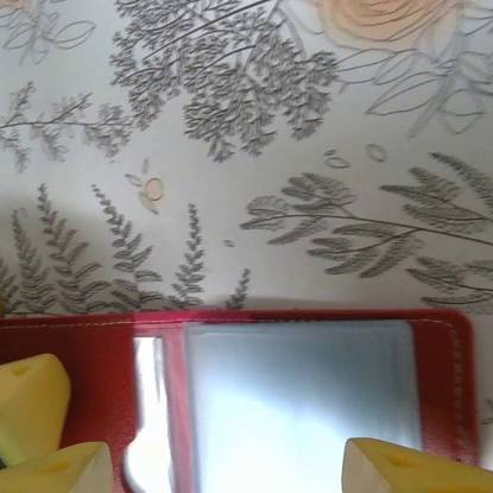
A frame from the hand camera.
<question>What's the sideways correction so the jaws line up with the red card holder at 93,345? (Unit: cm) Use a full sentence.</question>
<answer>The lateral shift required before the jaws line up with the red card holder at 93,345 is 4.4 centimetres left.</answer>
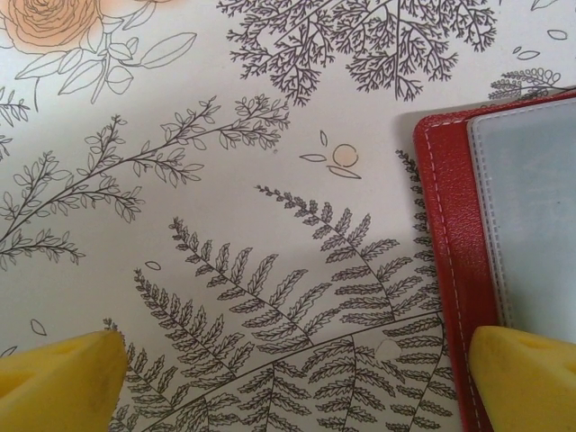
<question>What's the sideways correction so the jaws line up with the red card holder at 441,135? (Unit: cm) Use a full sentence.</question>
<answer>The lateral shift required before the jaws line up with the red card holder at 441,135 is 3.9 centimetres right.</answer>
